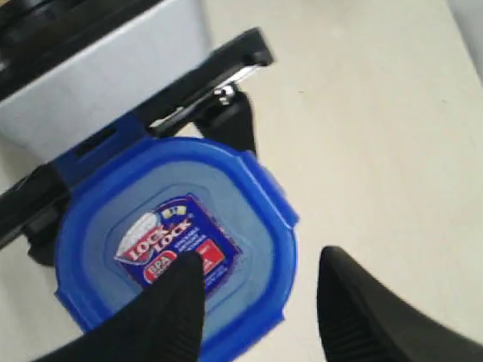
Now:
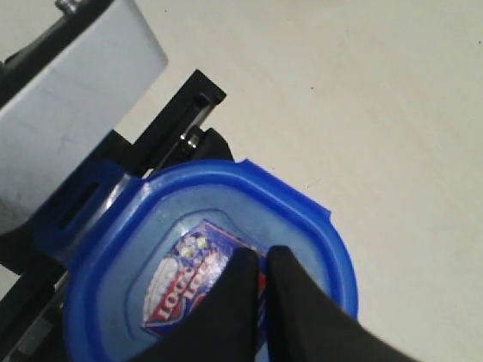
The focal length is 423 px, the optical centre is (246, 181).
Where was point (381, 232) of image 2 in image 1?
[316, 238]
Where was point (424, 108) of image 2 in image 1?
[376, 148]
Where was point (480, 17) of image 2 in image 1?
[439, 89]
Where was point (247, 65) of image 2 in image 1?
hidden
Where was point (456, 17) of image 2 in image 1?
[421, 82]
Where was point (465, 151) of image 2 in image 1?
[397, 192]
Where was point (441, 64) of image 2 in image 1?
[399, 116]
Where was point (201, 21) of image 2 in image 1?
[217, 12]
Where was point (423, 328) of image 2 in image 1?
hidden
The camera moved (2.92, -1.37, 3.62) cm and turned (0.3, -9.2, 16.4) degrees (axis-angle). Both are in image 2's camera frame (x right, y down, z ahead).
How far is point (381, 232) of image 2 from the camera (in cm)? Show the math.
Match in image 1: (316, 238)
Lens distortion: small
With the camera's turn undone = (316, 238) rotated by (-0.3, 9.2, -16.4) degrees = (402, 210)
Shift in y = 210 − 232 = -22 px
Pixels from centre = 210 − 181 = 29 px
Depth = (focal length × move down − pixels from centre × move ahead) ÷ shift = (423 × (-1.37) − 29 × 3.62) ÷ (-22) = (-579.51 − 104.98) ÷ (-22) = -684.49 ÷ (-22) = 31.1 cm
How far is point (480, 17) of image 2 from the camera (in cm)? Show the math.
Match in image 1: (439, 89)
Lens distortion: small
With the camera's turn undone = (439, 89) rotated by (-0.3, 9.2, -16.4) degrees = (489, 18)
Shift in x = 489 − 480 = 9 px, too small to triangulate
Estimated depth ≈ 37.1 cm
